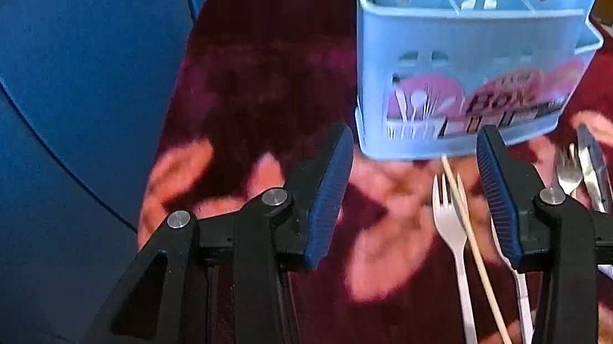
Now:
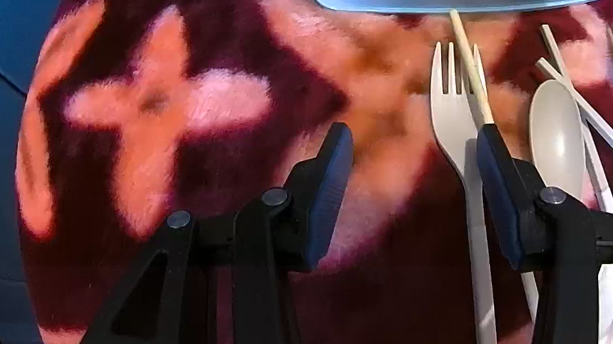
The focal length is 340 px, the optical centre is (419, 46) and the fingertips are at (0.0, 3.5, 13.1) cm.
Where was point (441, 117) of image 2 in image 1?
[439, 219]
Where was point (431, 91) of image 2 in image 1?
[433, 205]
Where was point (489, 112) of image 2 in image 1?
[467, 215]
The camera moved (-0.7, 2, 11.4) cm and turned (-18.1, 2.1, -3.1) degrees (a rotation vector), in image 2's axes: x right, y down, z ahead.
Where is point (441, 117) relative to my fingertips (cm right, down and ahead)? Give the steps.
In image 1: (439, 219)
Lens distortion: too large to triangulate
Depth by eye ≈ 13.7 cm
Right of the camera = (x - centre x) * depth / focal length = (441 - 419) * 13.7 / 340 = 0.9 cm
Down from the camera = (y - centre y) * depth / focal length = (117 - 46) * 13.7 / 340 = 2.9 cm
Offset = (right, down, depth) - fingertips = (0.9, 2.9, 13.7) - (0.0, 3.5, 13.1) = (0.9, -0.6, 0.6) cm
If I closed now, would that point be between the fingertips? maybe
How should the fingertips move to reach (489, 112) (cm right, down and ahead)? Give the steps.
In image 1: (467, 215)
Lens distortion: too large to triangulate
Depth by eye ≈ 13.5 cm
Right of the camera = (x - centre x) * depth / focal length = (489 - 419) * 13.5 / 340 = 2.8 cm
Down from the camera = (y - centre y) * depth / focal length = (112 - 46) * 13.5 / 340 = 2.6 cm
Offset = (right, down, depth) - fingertips = (2.8, 2.6, 13.5) - (0.0, 3.5, 13.1) = (2.8, -0.9, 0.4) cm
If I closed now, would that point be between the fingertips? maybe
